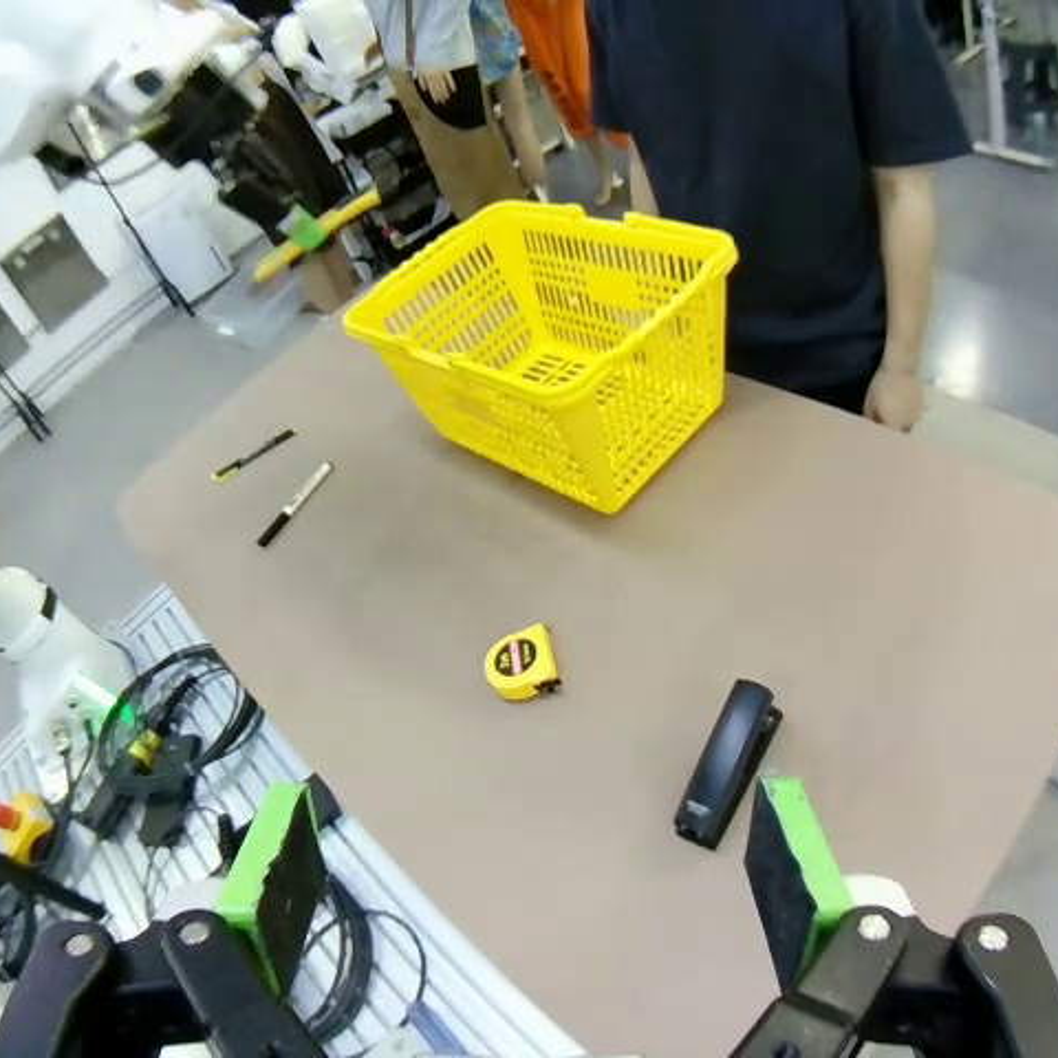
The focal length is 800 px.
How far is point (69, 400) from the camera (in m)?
3.810
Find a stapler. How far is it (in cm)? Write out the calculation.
Pixel: (724, 763)
Edges: (692, 843), (764, 686)
Size in the image = √((764 - 692)² + (843 - 686)²) = 173 px
Real size ≈ 11.9 cm
Depth = focal length × real size / size in the image = 800 × 11.9 / 173 = 55.0 cm
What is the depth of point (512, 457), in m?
0.807
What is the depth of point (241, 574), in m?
0.899
